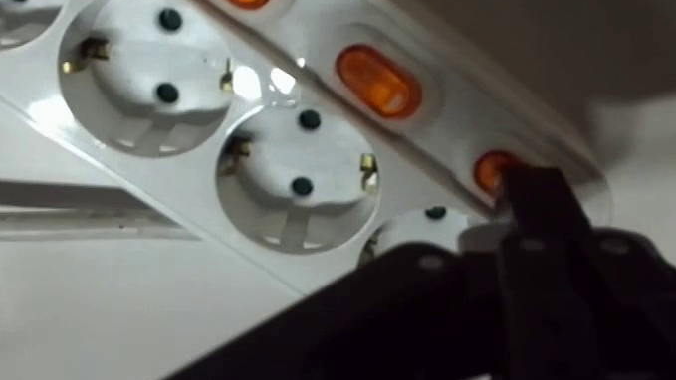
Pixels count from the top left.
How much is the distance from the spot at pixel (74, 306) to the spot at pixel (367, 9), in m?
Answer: Around 0.144 m.
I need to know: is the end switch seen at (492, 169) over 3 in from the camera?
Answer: Yes.
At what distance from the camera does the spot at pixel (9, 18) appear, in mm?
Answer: Around 178 mm.
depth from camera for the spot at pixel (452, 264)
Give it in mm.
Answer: Around 120 mm.
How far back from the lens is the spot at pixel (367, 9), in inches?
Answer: Around 6.3 in.
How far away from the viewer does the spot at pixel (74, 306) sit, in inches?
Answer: Around 9.6 in.
